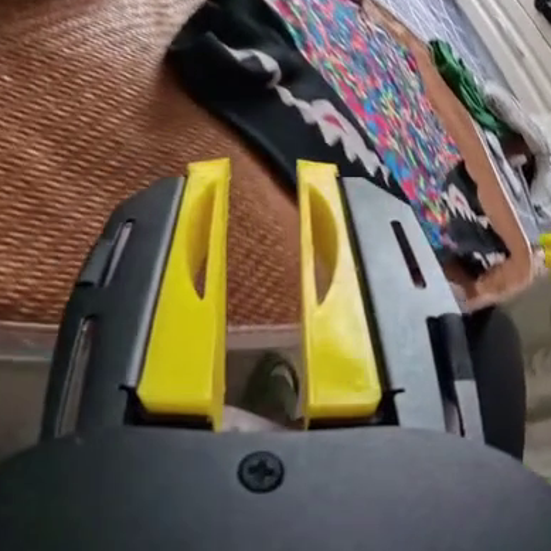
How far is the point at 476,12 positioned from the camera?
7.081ft

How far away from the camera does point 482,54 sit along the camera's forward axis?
2.178 meters

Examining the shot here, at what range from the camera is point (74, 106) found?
235 mm

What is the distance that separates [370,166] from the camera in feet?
1.643

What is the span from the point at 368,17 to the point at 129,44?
0.858 meters

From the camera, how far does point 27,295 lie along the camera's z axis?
8.35 inches

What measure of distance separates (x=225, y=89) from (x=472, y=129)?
1239 millimetres

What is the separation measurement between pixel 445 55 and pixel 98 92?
139.5 centimetres

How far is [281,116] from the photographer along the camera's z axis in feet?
1.321

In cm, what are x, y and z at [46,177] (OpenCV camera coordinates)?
(-14.6, -5.5, 22.2)

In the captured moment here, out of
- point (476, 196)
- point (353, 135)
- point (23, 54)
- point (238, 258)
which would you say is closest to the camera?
point (23, 54)

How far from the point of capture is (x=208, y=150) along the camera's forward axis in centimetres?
31.8

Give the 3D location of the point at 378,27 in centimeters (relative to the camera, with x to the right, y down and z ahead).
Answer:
(28.6, -64.2, 89.7)

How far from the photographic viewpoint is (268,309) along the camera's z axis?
333 millimetres

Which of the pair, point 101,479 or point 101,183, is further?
point 101,183

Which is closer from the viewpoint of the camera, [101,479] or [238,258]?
[101,479]

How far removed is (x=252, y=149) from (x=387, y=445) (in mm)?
340

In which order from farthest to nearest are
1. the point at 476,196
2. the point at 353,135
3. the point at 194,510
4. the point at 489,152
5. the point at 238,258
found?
1. the point at 489,152
2. the point at 476,196
3. the point at 353,135
4. the point at 238,258
5. the point at 194,510

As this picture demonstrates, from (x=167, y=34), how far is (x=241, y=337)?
279 millimetres

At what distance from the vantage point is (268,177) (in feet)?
1.218

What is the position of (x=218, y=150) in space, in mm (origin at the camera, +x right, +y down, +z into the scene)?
(-49, -105, 327)

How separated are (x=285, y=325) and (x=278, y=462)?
0.282m

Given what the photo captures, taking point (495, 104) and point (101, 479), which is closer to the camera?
point (101, 479)
